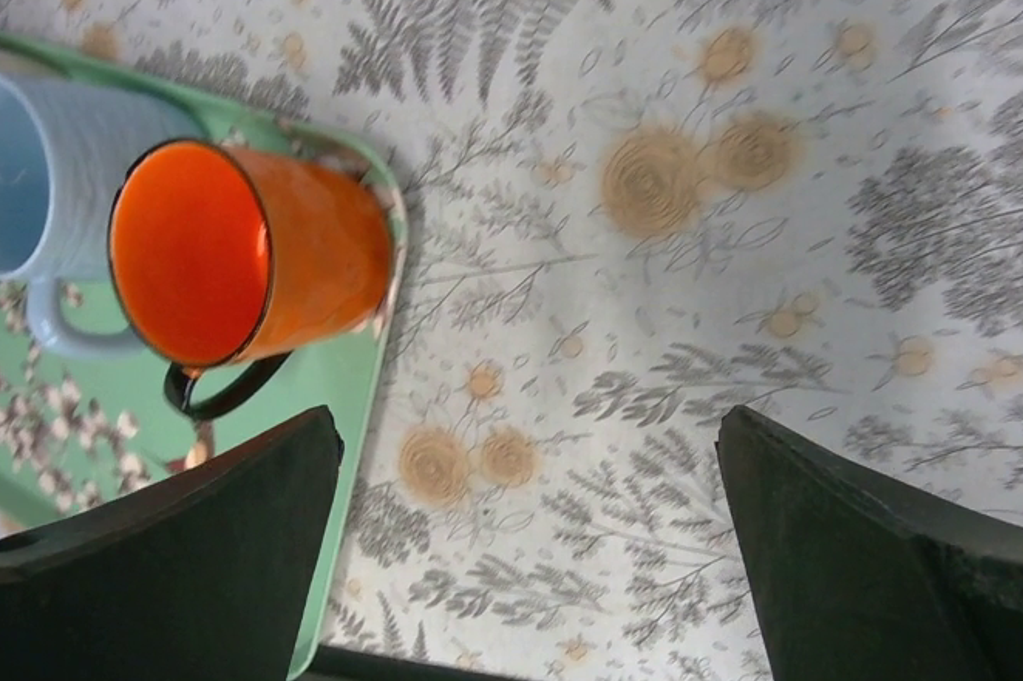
**Question:** which way does the green tray at (53, 431) need to move to get to the glossy orange mug at (299, 266)? left or right?
**Answer:** Right.

**Question:** Is the glossy orange mug at (299, 266) wider than 30cm in width?
**Answer:** Nope.

**Question:** To land on the glossy orange mug at (299, 266), should the green tray at (53, 431) move up or down on screen?
**Answer:** Up.

**Question:** would the glossy orange mug at (299, 266) travel farther from the camera or closer to it on its way to the green tray at (53, 431)?
**Answer:** Farther.

